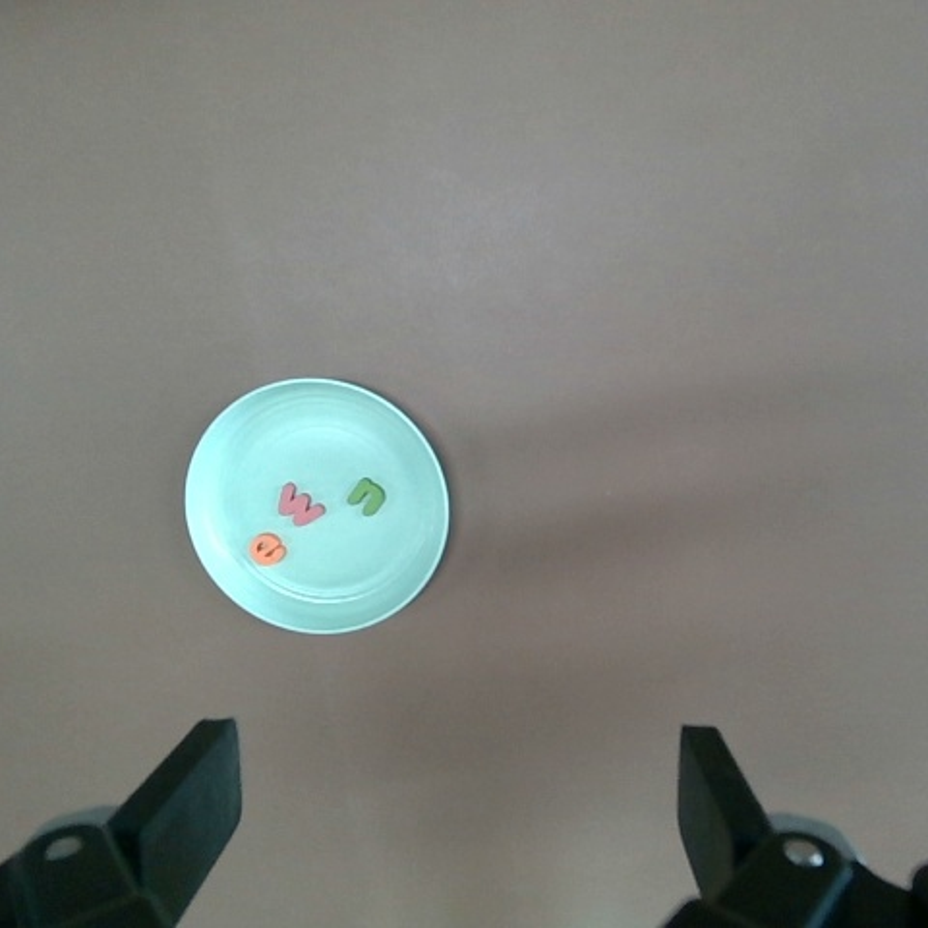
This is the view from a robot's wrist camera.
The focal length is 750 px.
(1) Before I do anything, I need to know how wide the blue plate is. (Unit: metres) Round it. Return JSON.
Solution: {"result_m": 0.20}
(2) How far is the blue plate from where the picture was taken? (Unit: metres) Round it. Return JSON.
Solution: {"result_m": 0.58}
